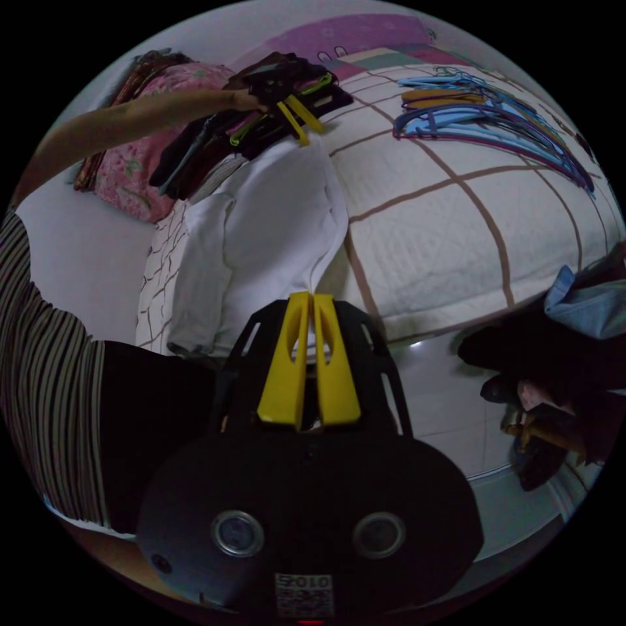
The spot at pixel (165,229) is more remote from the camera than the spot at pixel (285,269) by 0.767 meters.
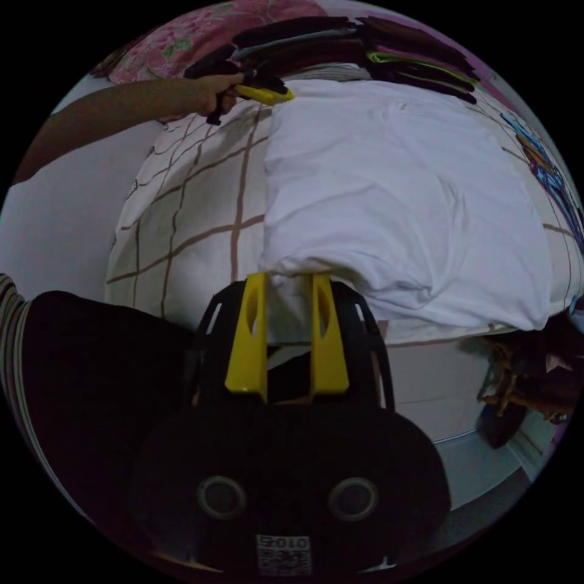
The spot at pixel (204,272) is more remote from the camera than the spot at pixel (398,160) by 0.150 meters.
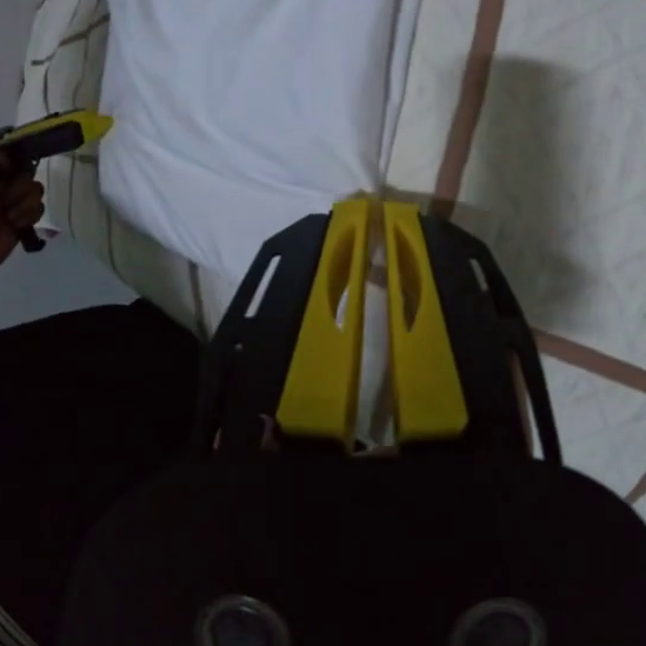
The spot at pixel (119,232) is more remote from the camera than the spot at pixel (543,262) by 0.291 meters.
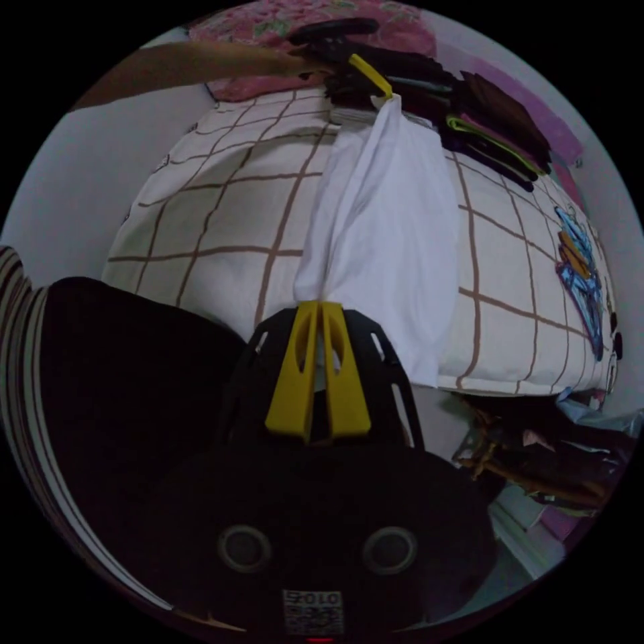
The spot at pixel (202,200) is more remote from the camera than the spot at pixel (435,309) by 0.121 meters.
